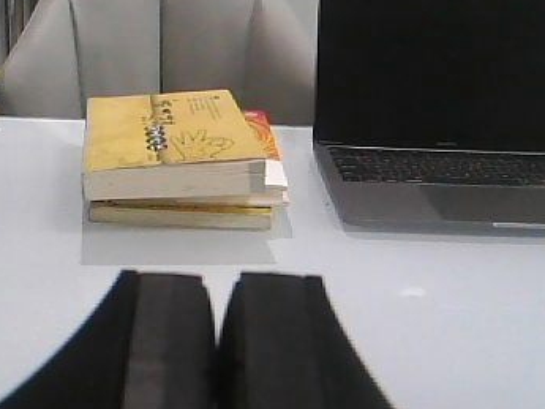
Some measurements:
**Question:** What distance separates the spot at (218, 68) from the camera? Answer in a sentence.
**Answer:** The estimated depth of the spot at (218, 68) from the camera is 121.0 centimetres.

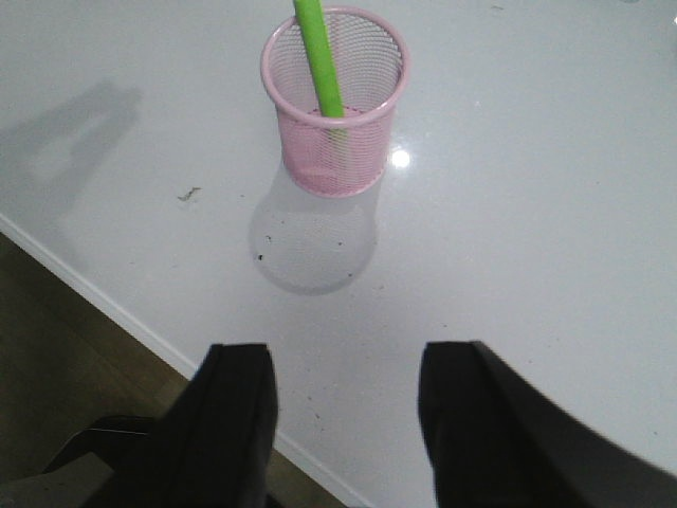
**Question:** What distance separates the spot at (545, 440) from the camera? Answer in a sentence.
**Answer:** The estimated depth of the spot at (545, 440) from the camera is 7.6 centimetres.

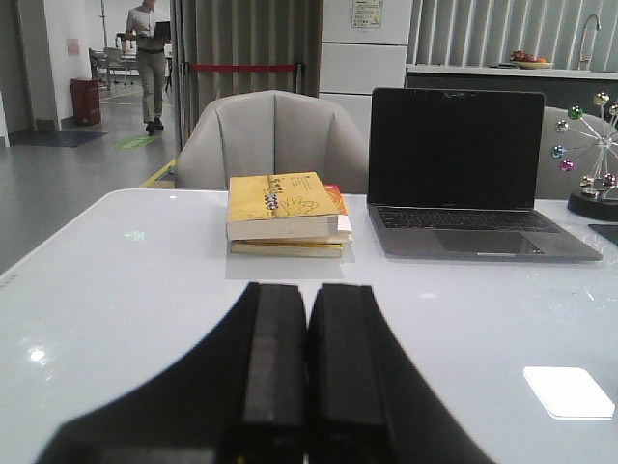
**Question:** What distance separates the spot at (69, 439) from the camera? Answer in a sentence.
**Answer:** The estimated depth of the spot at (69, 439) from the camera is 6.0 centimetres.

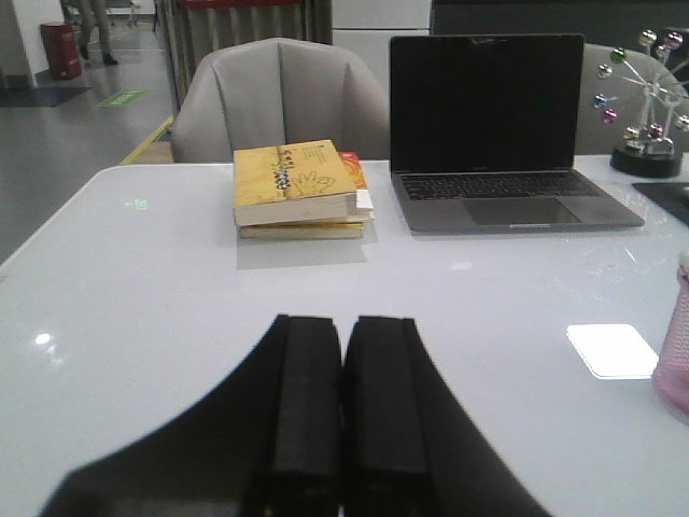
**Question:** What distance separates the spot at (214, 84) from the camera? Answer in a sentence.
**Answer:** The estimated depth of the spot at (214, 84) from the camera is 112.5 centimetres.

